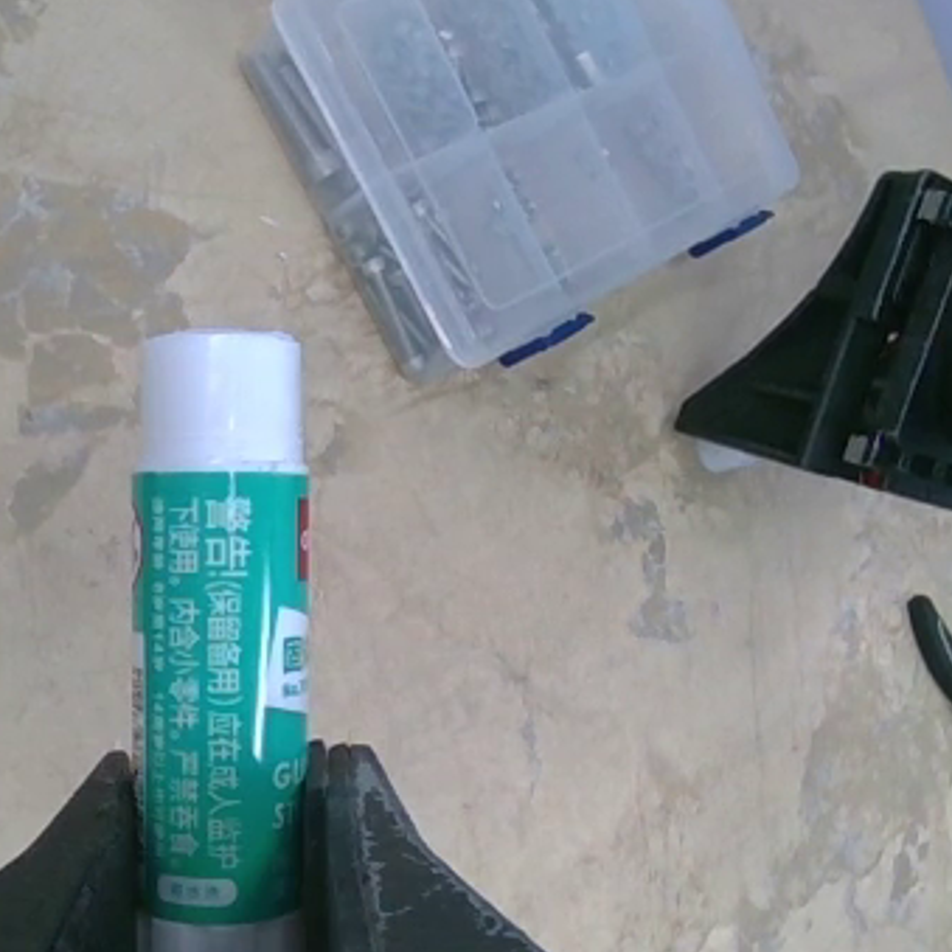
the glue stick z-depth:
123 millimetres
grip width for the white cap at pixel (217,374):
17 millimetres
